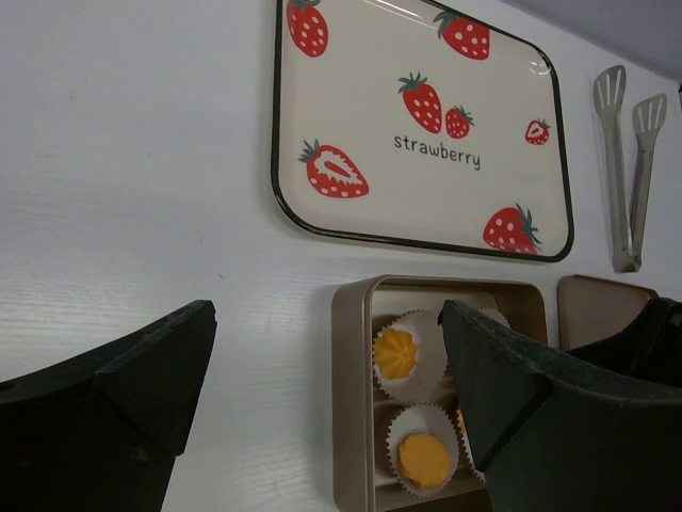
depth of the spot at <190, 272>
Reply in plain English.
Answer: The image puts the spot at <190, 272> at a depth of 29.5 cm.
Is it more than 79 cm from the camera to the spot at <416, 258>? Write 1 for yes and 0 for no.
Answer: 0
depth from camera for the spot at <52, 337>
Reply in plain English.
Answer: The z-distance from the camera to the spot at <52, 337> is 25.3 cm.
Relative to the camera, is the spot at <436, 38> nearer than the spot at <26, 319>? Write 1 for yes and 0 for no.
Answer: 0
